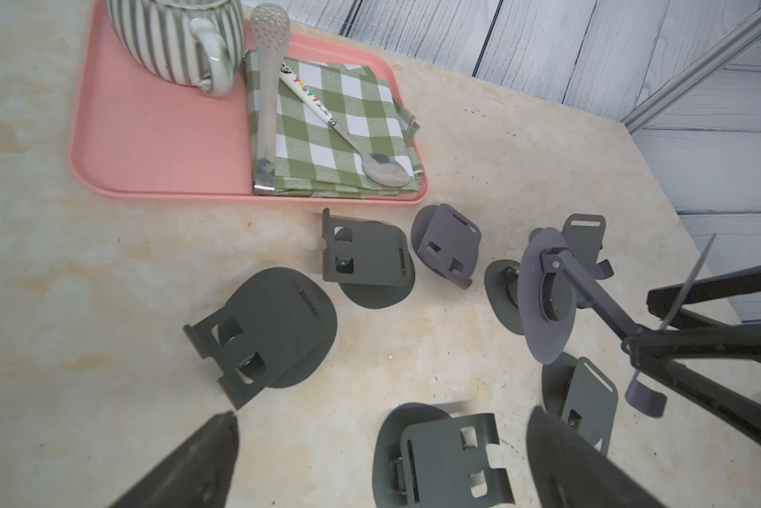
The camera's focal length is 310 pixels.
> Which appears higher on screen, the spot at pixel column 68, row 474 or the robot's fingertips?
the robot's fingertips
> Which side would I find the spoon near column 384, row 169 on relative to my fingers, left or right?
right
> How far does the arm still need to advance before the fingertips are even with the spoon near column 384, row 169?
approximately 25.4 cm
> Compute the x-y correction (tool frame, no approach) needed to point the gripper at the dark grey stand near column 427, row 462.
right 3.7 cm / down 13.7 cm
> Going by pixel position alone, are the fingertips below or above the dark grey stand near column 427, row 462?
above
